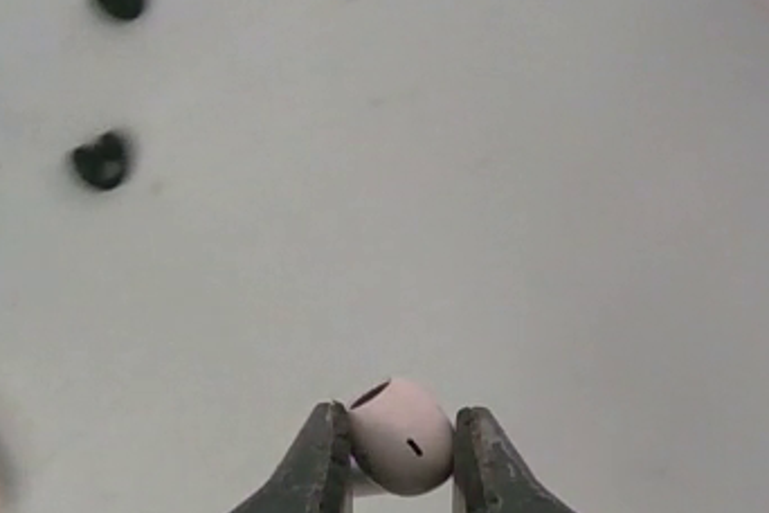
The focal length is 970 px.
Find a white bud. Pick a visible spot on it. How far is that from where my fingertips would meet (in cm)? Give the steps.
Where the fingertips would meet: pixel (403, 424), depth ≈ 14.9 cm
White bud: pixel (405, 426), depth ≈ 14.1 cm
Ahead = object depth - fingertip depth = 14.1 - 14.9 = -0.8 cm
Right of the fingertips ≈ 0.0 cm
Down from the fingertips ≈ -0.1 cm
Distance = √(ahead² + right² + down²) = √((-0.8)² + 0.0² + (-0.1)²) = 0.8 cm
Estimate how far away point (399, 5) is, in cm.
48.0
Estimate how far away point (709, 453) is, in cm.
53.4
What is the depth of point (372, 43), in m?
0.47
